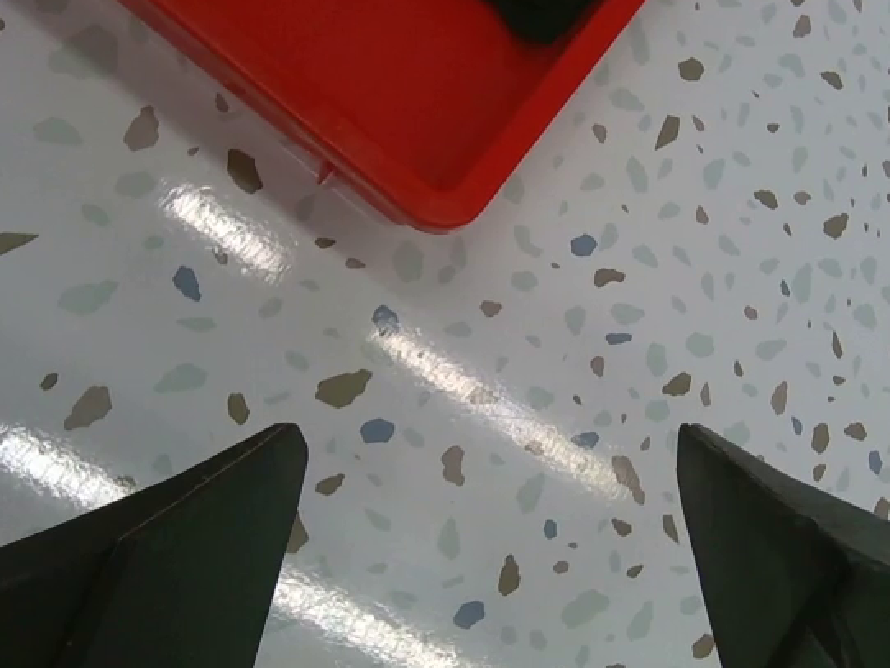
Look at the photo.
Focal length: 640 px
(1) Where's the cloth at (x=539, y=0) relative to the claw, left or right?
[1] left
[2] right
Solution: 2
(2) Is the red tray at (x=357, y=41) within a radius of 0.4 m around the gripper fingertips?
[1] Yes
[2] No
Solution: 1
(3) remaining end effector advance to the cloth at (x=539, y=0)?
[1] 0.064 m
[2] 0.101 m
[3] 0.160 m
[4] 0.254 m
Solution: 4
